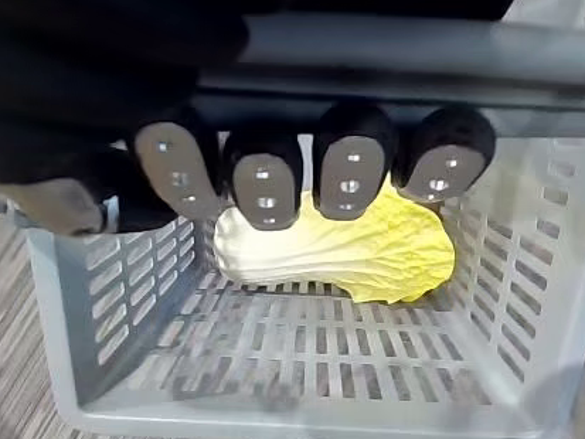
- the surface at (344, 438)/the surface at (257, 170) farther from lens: the surface at (344, 438)
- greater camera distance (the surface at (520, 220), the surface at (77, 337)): the surface at (520, 220)
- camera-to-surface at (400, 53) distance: 6.9 centimetres
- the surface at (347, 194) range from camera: 9.2 centimetres
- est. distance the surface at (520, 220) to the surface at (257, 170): 20.9 centimetres
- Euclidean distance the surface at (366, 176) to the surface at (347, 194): 0.7 centimetres
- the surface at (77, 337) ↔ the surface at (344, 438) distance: 14.3 centimetres
